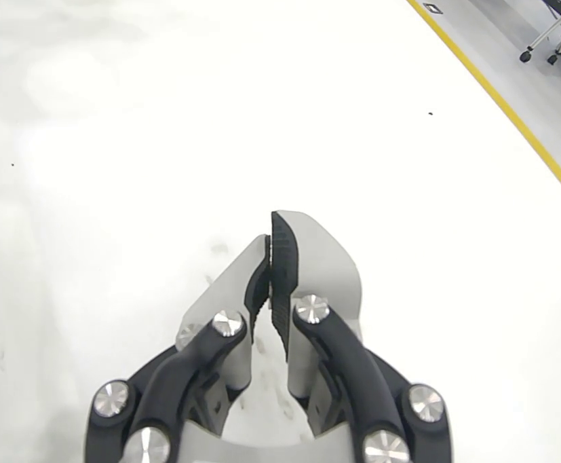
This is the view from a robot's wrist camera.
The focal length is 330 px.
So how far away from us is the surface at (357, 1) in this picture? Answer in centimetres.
36.4 cm
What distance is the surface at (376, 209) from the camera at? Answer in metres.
0.226 m
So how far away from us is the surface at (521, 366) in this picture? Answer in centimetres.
19.7 cm
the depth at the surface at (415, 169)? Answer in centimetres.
25.5 cm
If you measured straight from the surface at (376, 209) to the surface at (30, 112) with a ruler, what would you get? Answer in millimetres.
244 mm
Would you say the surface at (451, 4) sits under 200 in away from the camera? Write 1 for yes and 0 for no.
1
